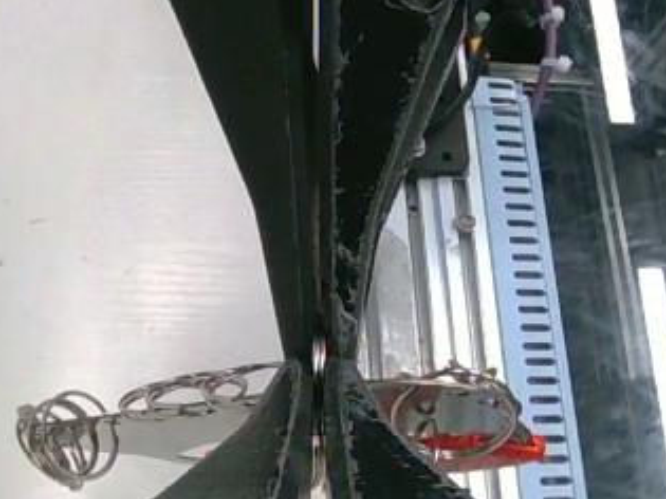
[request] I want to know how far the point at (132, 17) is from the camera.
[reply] Around 50.4 centimetres
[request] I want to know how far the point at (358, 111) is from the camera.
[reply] Around 12.0 centimetres
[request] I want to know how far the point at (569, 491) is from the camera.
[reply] Around 44.4 centimetres
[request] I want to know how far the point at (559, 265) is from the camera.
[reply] Around 49.3 centimetres
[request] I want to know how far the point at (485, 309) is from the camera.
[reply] Around 47.4 centimetres
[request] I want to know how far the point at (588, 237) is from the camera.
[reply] Around 50.4 centimetres
